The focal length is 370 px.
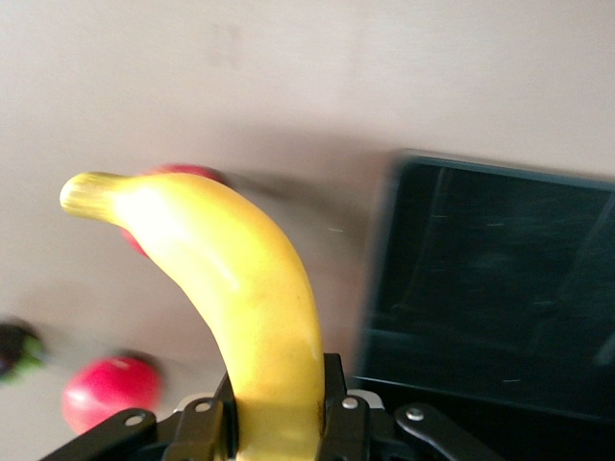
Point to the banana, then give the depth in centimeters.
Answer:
(240, 299), 11.4 centimeters

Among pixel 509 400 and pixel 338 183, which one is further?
pixel 509 400

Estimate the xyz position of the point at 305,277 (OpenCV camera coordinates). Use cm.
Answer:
(-0.2, 1.5, 13.1)

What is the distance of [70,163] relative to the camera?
317 millimetres

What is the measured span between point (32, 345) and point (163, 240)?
37.1 centimetres

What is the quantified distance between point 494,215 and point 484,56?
0.116 m

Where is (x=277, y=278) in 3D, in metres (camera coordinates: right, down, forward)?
(-0.011, 0.014, 0.119)

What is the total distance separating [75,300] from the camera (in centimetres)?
37.1

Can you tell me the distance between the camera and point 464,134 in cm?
27.4

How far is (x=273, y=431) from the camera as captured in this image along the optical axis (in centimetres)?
11.9

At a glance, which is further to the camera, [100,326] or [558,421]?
[100,326]

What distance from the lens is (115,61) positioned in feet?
0.927

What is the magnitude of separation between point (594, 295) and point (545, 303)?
3.7 cm

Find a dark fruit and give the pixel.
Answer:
[12, 351]

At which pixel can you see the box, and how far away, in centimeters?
(480, 385), 34.9 centimeters

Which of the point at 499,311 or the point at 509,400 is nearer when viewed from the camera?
the point at 499,311

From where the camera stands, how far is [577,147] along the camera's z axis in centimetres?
26.8

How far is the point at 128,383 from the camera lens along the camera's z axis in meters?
0.345

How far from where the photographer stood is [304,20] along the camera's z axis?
25.9 centimetres
